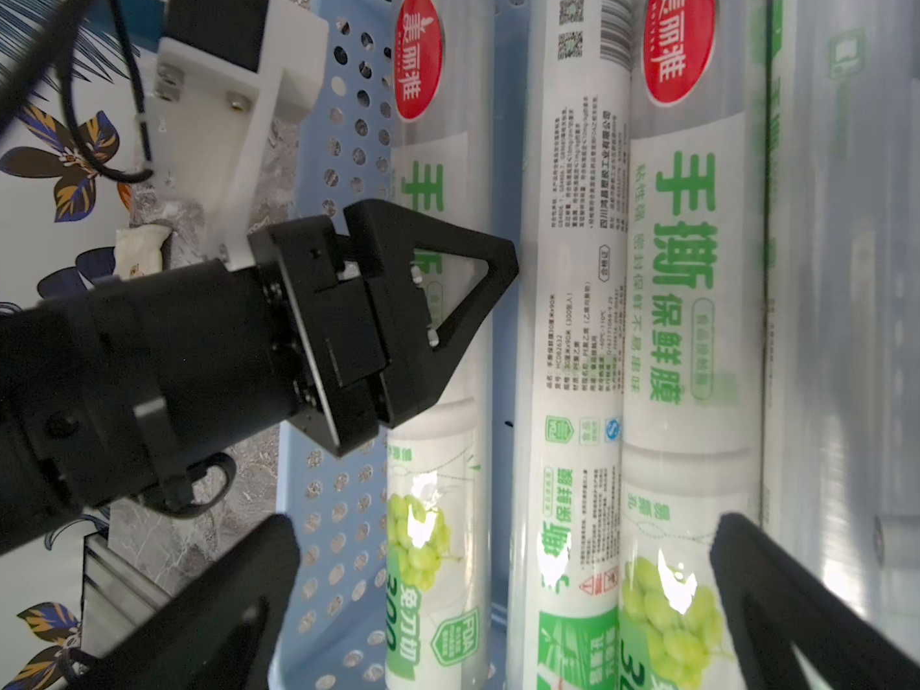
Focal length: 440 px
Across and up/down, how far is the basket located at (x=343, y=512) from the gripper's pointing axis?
9.1 centimetres left, 11.0 centimetres down

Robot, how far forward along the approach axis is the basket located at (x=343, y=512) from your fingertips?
9.5 centimetres

